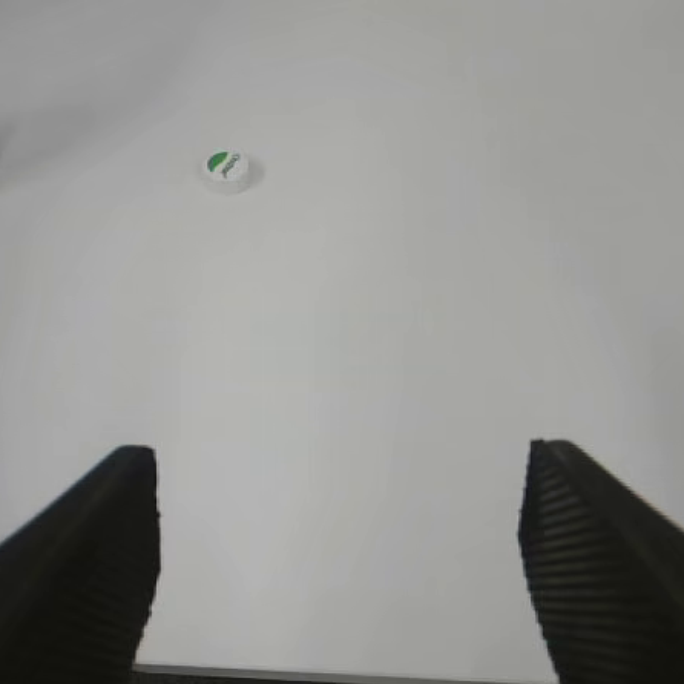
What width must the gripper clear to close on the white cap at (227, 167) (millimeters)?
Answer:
25 millimeters
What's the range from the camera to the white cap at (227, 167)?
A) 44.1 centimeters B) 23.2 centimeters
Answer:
A)
